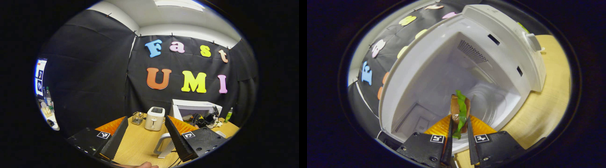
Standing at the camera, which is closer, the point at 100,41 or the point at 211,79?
the point at 100,41

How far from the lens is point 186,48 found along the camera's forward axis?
88.1 centimetres

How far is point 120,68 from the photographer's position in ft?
2.789

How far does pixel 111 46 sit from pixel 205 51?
131.1 centimetres

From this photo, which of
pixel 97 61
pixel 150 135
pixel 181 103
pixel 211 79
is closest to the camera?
pixel 150 135

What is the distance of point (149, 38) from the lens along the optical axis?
1004mm

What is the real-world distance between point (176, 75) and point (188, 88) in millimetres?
230

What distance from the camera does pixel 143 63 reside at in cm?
96.2

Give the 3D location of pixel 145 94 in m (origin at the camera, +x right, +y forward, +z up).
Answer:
(-0.037, 0.905, -0.133)

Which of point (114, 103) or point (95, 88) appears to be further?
point (114, 103)

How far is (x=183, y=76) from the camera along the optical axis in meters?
0.852

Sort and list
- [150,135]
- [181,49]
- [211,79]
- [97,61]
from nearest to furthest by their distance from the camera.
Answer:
[150,135], [97,61], [211,79], [181,49]

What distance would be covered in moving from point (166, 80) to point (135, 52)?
622 mm

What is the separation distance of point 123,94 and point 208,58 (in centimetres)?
133.4

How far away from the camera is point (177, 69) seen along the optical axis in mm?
882

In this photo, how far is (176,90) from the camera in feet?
2.791

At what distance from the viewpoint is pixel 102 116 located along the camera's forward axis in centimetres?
65.9

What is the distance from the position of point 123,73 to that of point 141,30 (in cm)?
123.1

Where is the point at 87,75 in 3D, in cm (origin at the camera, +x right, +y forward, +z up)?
(-58.3, 54.4, 10.3)

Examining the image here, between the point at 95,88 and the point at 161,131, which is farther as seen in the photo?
the point at 95,88

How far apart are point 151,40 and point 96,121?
1.471 metres

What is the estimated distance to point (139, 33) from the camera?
3.712ft

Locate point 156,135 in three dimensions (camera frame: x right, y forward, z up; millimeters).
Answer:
(49, 376, -368)
